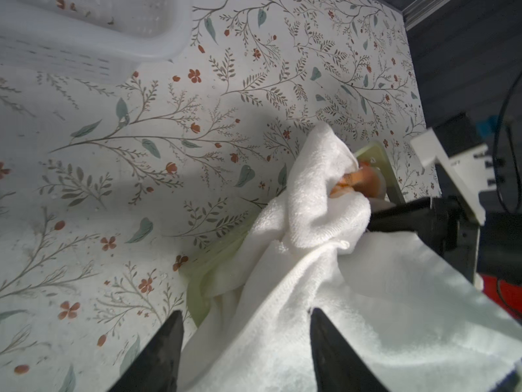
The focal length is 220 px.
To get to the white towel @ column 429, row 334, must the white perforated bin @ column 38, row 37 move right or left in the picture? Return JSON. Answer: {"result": "right"}
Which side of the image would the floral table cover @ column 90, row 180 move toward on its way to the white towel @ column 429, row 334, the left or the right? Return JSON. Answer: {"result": "right"}
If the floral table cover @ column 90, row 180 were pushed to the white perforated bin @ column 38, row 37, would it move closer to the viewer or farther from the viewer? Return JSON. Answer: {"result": "closer"}
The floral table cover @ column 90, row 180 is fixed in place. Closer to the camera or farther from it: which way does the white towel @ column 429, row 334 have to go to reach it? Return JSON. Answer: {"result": "farther"}
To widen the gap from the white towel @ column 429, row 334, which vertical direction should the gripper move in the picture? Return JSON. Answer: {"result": "up"}
